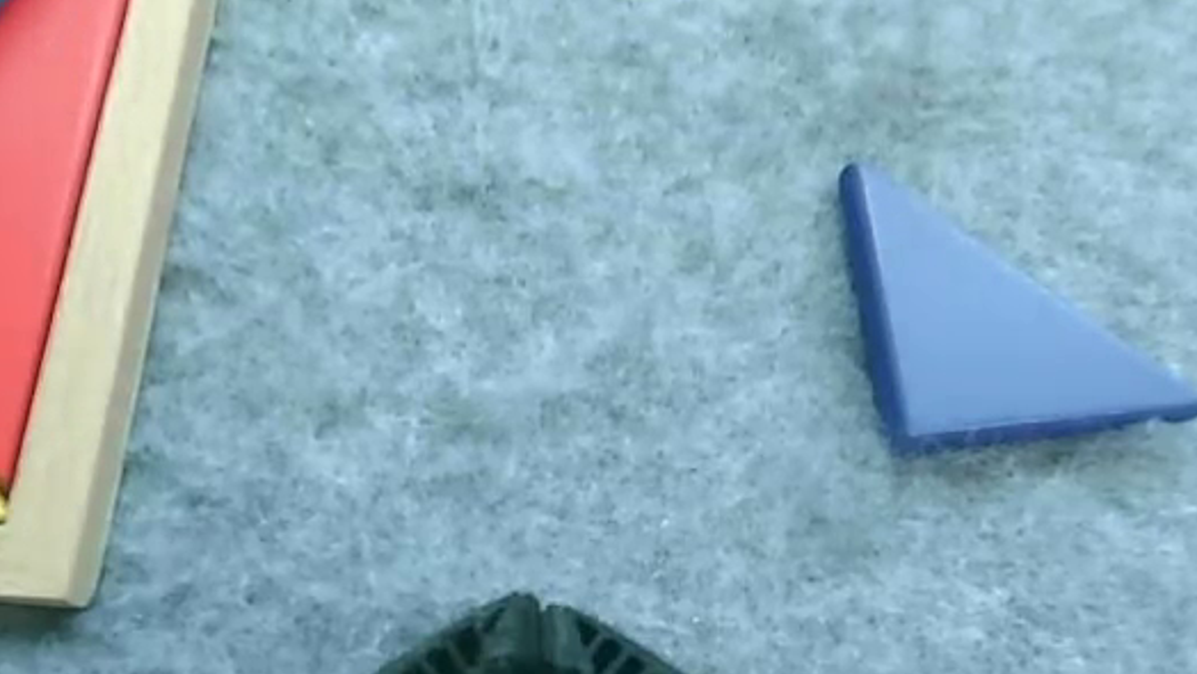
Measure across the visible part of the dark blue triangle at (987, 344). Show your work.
True size ≈ 3.3 cm
Edge pixels: (913, 454), (1030, 282)
Size in the image = √((1030 − 913)² + (454 − 282)²) = 208 px
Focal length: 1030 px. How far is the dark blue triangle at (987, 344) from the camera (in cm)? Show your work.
Distance = focal length × true size / size in the image = 1030 × 3.3 / 208 = 16.3 cm
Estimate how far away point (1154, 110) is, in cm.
17.8
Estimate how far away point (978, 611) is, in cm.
15.2
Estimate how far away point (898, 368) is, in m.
0.15
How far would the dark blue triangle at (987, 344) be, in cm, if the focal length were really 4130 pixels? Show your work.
Distance = focal length × true size / size in the image = 4130 × 3.3 / 208 = 65.5 cm
